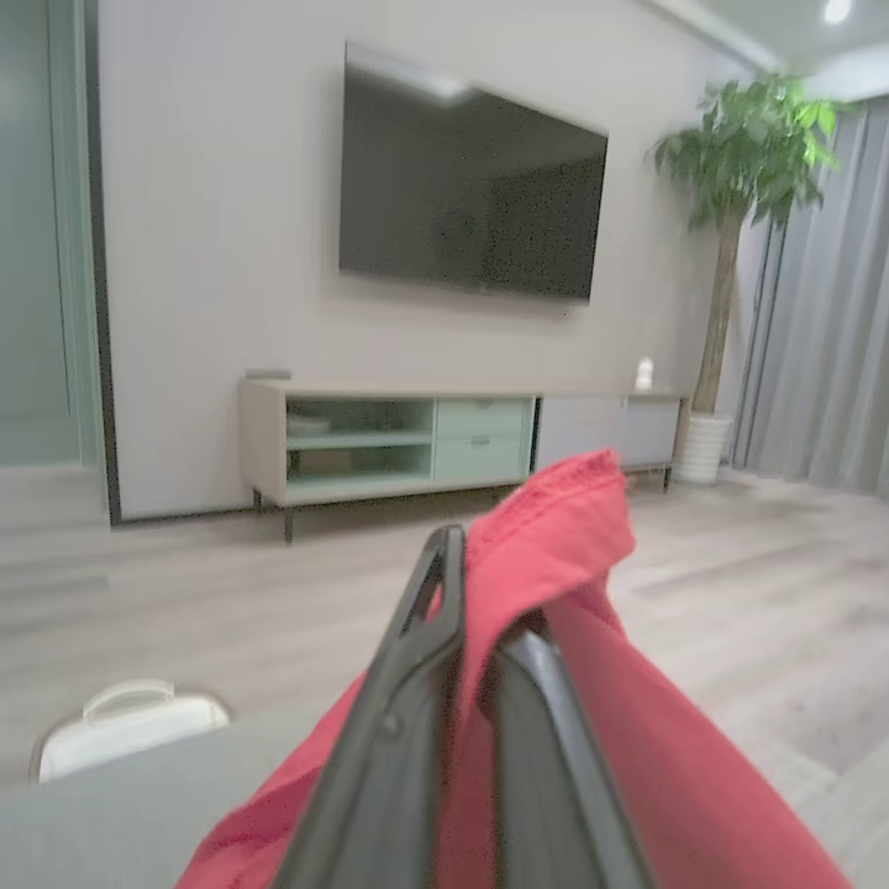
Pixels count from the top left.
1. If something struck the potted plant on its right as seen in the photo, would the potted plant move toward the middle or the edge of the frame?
the middle
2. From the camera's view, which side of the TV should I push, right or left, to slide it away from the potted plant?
right
